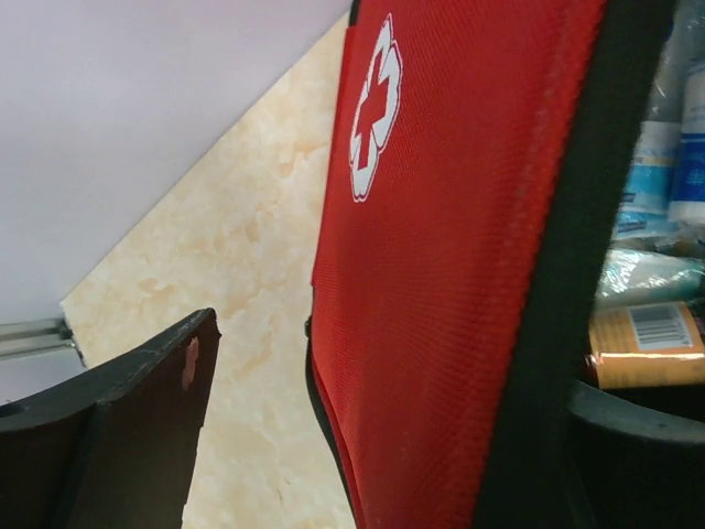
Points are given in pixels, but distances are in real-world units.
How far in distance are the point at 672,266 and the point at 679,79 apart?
0.320 ft

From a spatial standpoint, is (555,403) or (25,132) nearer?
(555,403)

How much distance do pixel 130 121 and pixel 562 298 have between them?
14.43 inches

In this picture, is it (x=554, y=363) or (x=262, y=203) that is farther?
(x=262, y=203)

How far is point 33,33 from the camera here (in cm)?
25.5

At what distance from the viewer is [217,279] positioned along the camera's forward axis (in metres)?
0.426

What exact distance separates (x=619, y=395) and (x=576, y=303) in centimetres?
23.3

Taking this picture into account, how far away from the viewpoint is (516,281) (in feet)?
0.226

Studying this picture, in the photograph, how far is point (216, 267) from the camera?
42.7cm

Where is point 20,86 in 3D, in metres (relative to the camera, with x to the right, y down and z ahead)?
(-0.204, -0.109, 0.278)

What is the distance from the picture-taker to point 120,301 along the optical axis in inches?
18.79

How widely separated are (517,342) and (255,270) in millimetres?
358

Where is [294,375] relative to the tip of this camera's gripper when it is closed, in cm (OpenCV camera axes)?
(-4.0, 7.3, 24.7)

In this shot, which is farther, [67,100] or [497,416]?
[67,100]

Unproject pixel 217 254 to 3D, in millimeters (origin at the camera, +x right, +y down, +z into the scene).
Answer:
(-123, -9, 426)

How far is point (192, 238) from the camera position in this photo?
43.8cm

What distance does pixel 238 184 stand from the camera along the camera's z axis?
41.6cm

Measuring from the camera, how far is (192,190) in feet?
1.436

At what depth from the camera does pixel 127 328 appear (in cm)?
47.4

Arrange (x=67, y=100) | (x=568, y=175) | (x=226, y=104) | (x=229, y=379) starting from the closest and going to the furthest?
1. (x=568, y=175)
2. (x=67, y=100)
3. (x=226, y=104)
4. (x=229, y=379)

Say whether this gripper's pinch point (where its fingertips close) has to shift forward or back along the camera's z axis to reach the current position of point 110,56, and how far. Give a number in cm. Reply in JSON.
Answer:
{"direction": "forward", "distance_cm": 14.7}

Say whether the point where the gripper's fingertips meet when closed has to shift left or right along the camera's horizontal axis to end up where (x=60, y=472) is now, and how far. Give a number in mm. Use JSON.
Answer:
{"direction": "left", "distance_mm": 31}

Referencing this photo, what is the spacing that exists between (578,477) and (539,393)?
1.4cm

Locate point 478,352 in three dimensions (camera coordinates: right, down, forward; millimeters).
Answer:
(19, 13, 74)

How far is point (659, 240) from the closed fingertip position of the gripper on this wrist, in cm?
21.3

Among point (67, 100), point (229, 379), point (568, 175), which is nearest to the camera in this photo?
point (568, 175)
